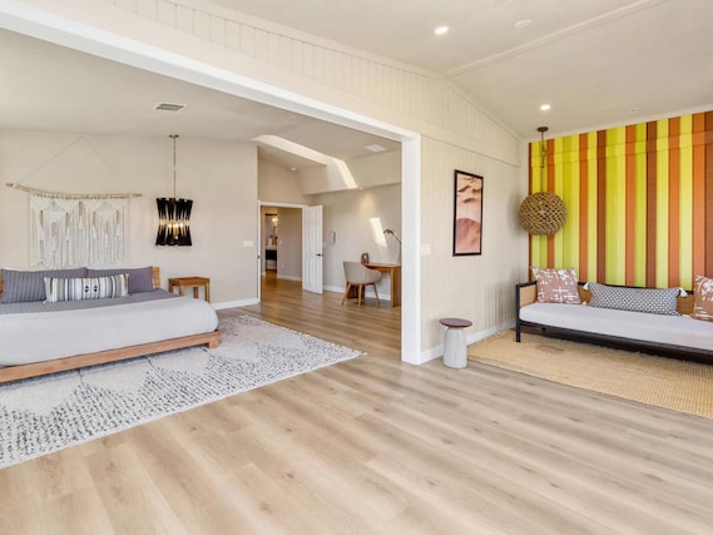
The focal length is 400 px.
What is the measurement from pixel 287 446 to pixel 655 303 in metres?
4.28

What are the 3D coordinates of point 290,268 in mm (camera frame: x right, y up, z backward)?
(-1928, -38, -11442)

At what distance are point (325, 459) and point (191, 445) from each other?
2.78 ft

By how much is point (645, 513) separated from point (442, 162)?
3356 mm

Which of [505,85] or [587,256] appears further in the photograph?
[587,256]

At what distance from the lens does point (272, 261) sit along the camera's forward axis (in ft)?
45.2

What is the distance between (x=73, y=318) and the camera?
142 inches

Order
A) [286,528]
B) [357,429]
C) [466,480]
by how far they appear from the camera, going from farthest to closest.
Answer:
[357,429] → [466,480] → [286,528]

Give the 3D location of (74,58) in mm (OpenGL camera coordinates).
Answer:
(-2251, 1670, -3128)

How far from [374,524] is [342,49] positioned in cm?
336

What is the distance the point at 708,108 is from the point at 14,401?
713 cm

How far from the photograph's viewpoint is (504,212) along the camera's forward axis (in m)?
5.35

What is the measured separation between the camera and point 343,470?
2.17 meters

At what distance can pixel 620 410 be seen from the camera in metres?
2.98

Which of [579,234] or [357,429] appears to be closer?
[357,429]

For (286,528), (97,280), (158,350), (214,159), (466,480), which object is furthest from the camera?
(214,159)

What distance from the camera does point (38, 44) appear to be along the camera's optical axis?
2869 mm

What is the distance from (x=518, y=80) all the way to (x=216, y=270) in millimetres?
5452

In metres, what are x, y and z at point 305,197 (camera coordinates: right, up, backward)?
(-1.22, 1.66, -9.38)

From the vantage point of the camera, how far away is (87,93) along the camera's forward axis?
155 inches

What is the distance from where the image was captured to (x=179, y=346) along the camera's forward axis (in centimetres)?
420

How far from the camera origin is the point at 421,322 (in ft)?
13.4

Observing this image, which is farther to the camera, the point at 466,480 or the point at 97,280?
the point at 97,280
